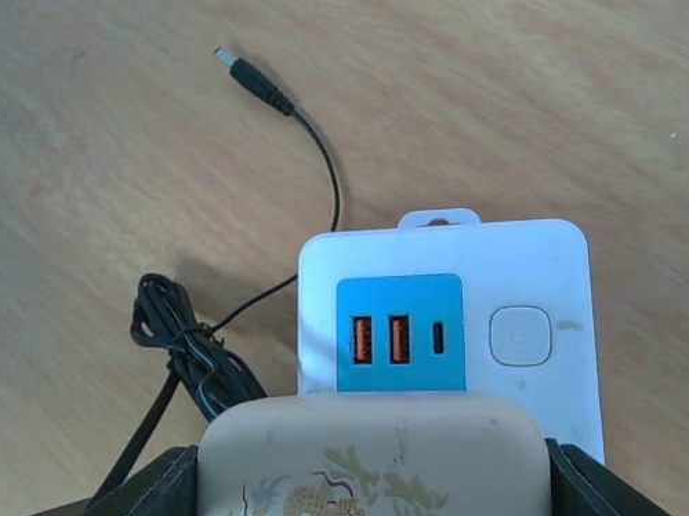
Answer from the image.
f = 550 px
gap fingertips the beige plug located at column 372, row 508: 1.6 cm
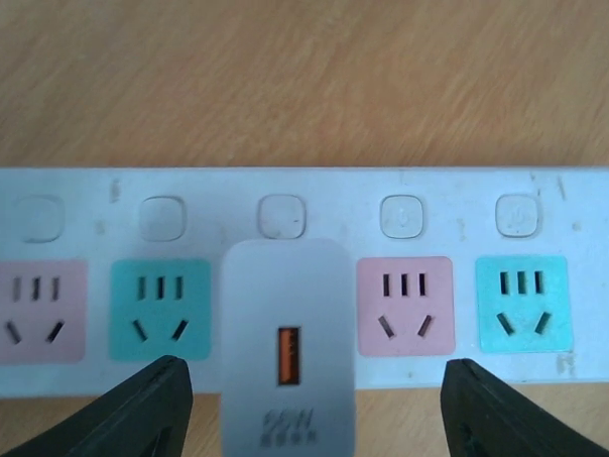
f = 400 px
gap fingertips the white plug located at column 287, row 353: 1.7 cm
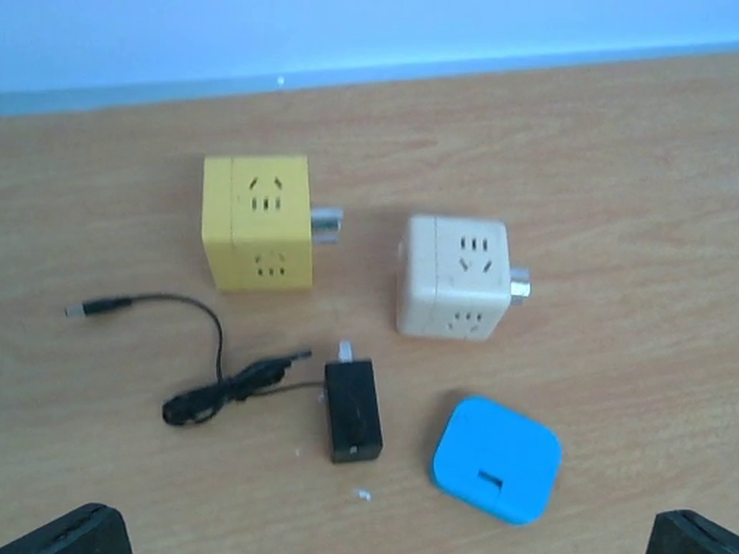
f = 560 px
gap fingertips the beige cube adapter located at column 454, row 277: 22.2 cm
